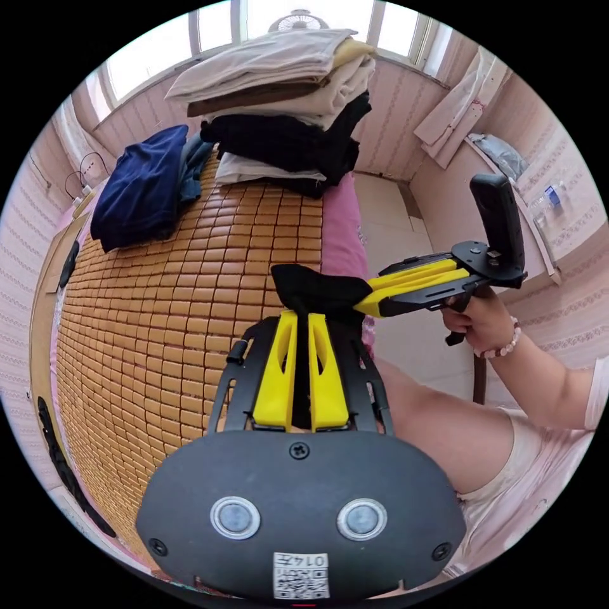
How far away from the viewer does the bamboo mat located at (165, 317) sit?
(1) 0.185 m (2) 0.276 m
(2)
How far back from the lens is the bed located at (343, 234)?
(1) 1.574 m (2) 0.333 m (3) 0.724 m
(2)
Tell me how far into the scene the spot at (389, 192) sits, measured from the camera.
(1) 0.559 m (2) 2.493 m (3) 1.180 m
(3)
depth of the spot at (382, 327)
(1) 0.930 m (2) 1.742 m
(1)
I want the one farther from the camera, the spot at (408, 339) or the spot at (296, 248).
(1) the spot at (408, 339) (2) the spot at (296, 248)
(1)
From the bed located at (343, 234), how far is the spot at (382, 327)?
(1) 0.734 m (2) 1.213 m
(1)
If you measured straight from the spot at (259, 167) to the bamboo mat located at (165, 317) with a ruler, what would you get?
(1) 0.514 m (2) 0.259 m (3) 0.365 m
(3)
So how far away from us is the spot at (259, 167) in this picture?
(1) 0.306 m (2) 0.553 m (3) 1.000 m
(1)
